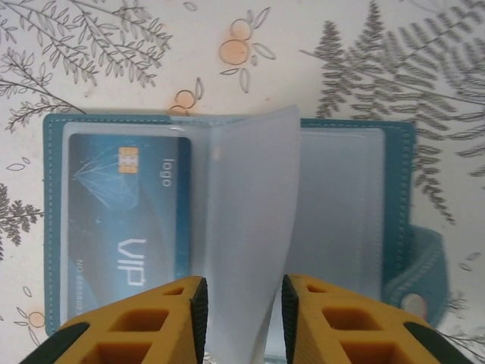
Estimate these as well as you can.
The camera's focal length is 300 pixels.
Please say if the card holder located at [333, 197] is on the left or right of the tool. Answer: right
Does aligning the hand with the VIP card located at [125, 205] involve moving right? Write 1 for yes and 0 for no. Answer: 0
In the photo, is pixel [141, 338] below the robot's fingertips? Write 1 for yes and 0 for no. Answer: 1
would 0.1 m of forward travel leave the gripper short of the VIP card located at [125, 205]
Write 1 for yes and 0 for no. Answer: 0
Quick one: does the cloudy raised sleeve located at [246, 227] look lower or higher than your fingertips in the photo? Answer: higher
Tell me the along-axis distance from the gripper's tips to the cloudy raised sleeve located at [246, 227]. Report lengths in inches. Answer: 1.3
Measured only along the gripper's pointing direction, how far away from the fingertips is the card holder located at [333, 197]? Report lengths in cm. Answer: 3.8
